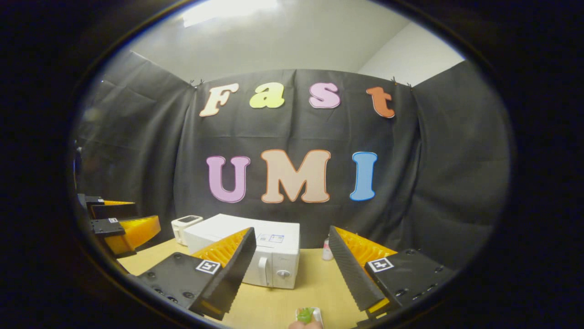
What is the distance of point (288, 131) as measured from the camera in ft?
2.358

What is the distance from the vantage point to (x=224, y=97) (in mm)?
741

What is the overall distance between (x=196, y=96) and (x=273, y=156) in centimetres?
77.4

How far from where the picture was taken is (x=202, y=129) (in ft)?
2.426

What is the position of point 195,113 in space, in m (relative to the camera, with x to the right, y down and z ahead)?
(-0.637, -0.404, 0.728)

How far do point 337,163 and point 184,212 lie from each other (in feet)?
3.226

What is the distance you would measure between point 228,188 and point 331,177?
21.66 inches

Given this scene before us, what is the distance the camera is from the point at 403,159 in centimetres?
68.2

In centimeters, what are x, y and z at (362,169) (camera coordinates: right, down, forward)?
(37.3, 0.7, 71.1)

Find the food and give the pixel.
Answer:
(306,314)

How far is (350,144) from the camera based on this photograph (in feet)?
2.338

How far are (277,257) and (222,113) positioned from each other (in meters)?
0.861

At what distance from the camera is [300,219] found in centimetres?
71.6

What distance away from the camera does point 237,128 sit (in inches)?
28.91

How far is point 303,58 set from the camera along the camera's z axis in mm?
1306
